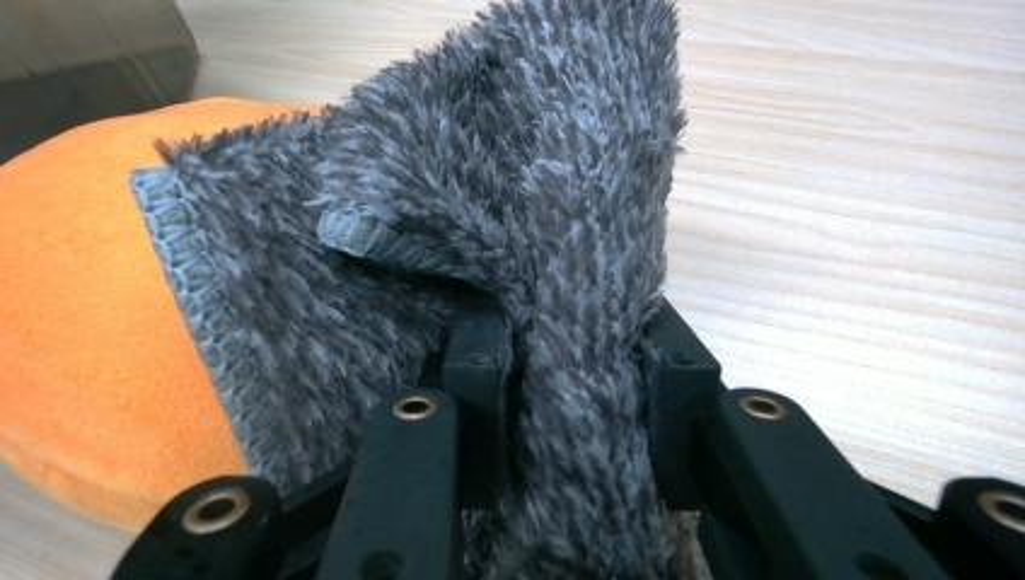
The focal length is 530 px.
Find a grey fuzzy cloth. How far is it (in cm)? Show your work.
Pixel: (482, 175)
Opposite edges: (180, 298), (658, 287)
Size in pixels = sqrt((658 - 180)**2 + (298 - 287)**2) = 478 px
Actual size ~ 7.8 cm
Distance = focal length * actual size / size in pixels = 530 * 7.8 / 478 = 8.6 cm
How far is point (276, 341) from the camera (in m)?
0.09
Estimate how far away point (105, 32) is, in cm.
29.6
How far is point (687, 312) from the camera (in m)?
0.19
